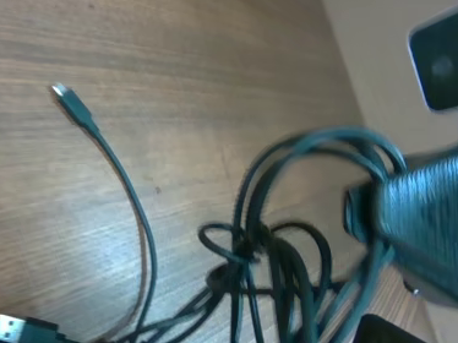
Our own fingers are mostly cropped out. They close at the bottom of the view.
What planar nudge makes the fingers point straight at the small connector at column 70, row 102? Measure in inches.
That's 2.7 in left and 0.3 in up.
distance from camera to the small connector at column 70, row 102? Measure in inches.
The camera is 10.3 in from the small connector at column 70, row 102.
